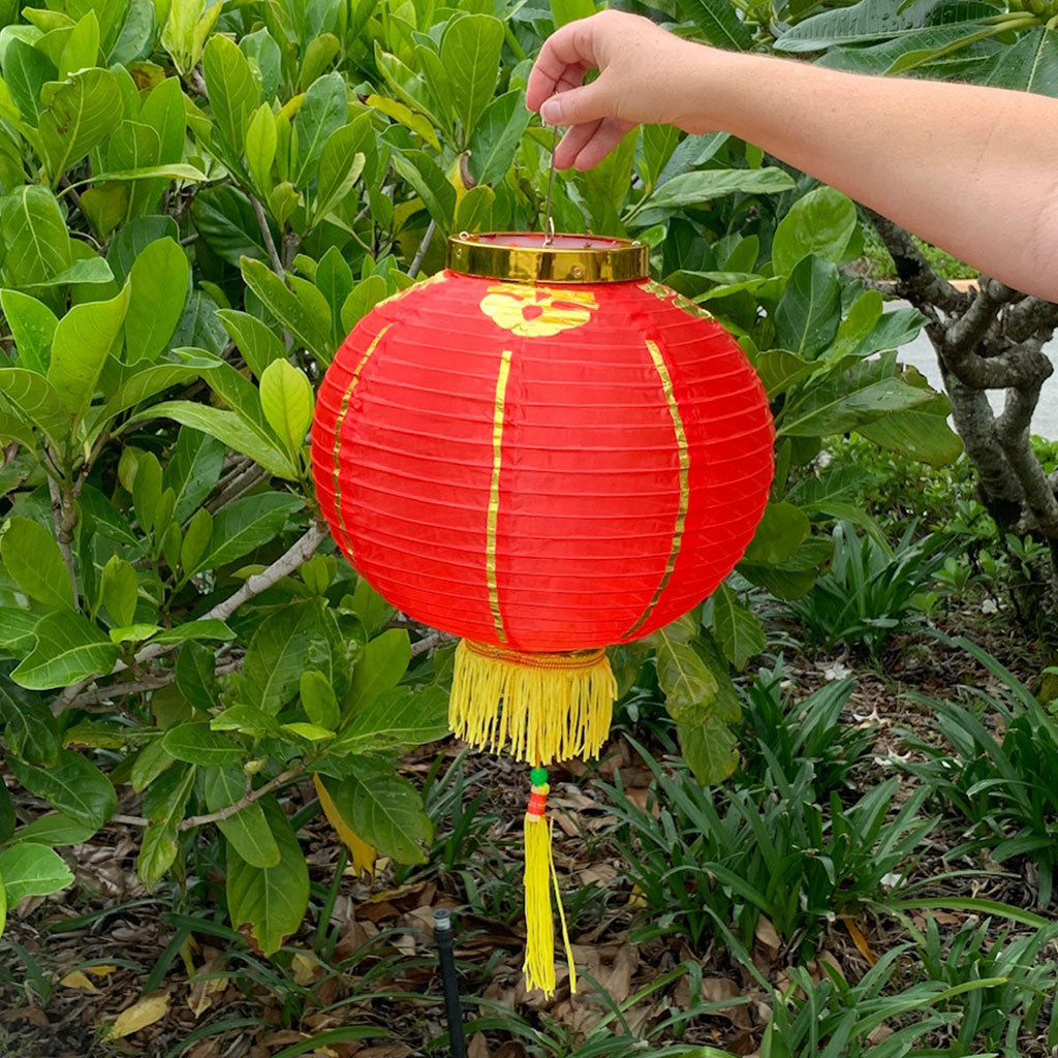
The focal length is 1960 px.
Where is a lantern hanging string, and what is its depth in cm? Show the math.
Position in the image: (549, 193)
Edges: (547, 246), (556, 125)
Span in the image = √((556 − 547)² + (246 − 125)²) = 121 px
Physical span ≈ 8.2 cm
Distance from the camera = focal length × physical span / span in the image = 1960 × 8.2 / 121 = 132.8 cm
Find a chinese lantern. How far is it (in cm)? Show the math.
Position in the image: (539, 483)
Edges: (539, 239), (539, 985)
Span in the image = 985 − 239 = 746 px
Physical span ≈ 49.1 cm
Distance from the camera = focal length × physical span / span in the image = 1960 × 49.1 / 746 = 129.0 cm
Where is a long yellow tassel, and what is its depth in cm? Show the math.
Position in the image: (542, 895)
Edges: (534, 768), (547, 997)
Span in the image = √((547 − 534)² + (997 − 768)²) = 229 px
Physical span ≈ 17.3 cm
Distance from the camera = focal length × physical span / span in the image = 1960 × 17.3 / 229 = 148.1 cm
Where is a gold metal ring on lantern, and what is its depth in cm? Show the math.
Position in the image: (547, 257)
Edges: (449, 253), (649, 261)
Span in the image = √((649 − 449)² + (261 − 253)²) = 200 px
Physical span ≈ 13.2 cm
Distance from the camera = focal length × physical span / span in the image = 1960 × 13.2 / 200 = 129.4 cm
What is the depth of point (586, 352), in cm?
125.8
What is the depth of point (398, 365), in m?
1.290
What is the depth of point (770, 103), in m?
1.244
